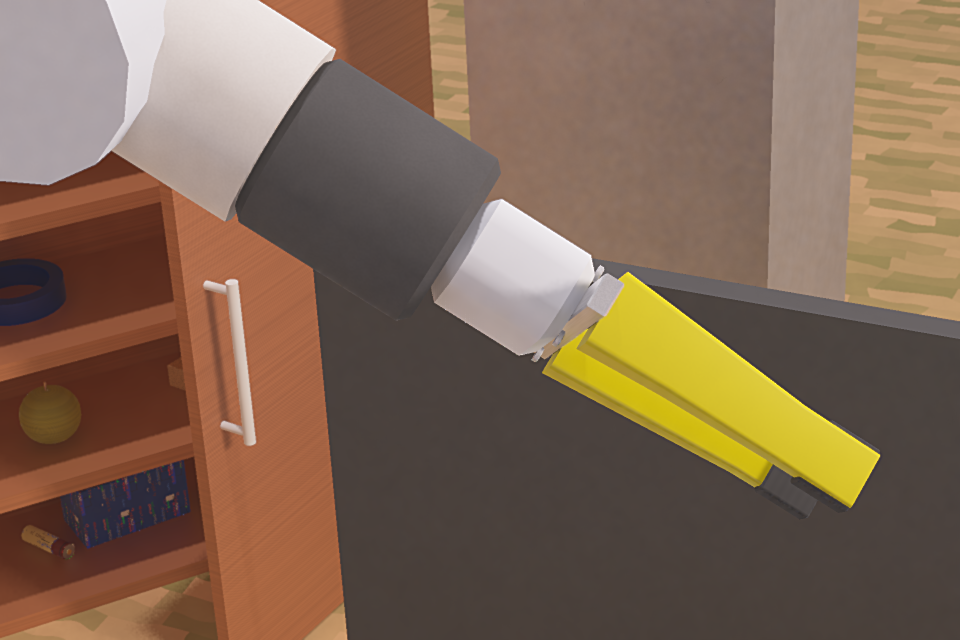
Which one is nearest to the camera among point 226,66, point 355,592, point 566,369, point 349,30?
point 226,66

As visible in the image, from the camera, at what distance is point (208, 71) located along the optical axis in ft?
1.797

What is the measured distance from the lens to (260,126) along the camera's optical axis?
54.8 cm

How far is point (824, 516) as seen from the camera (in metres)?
1.213

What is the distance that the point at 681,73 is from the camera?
1716mm

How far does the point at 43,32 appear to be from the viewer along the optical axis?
20.95 inches

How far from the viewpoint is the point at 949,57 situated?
342.0cm

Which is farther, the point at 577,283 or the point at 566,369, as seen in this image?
the point at 566,369

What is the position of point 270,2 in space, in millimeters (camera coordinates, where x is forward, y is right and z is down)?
(1805, -186, -282)

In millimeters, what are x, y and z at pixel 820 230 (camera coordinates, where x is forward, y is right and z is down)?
(1907, 319, -84)

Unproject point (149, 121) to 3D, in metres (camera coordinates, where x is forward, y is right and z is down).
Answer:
(0.552, -0.090, -0.054)

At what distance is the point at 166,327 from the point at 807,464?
155.1cm

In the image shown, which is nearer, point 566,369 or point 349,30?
point 566,369

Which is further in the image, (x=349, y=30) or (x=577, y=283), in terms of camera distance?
(x=349, y=30)

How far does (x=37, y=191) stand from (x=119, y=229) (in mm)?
220

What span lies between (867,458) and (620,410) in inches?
3.09

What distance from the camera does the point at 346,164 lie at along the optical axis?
0.551m

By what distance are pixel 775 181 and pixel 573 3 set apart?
0.230m

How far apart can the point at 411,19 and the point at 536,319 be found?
4.864 ft

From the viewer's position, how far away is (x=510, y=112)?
180.8cm

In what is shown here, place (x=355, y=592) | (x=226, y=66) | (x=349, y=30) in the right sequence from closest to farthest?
(x=226, y=66) < (x=355, y=592) < (x=349, y=30)

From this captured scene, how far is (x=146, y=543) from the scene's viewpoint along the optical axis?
2228mm

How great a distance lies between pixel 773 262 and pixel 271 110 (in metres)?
1.269
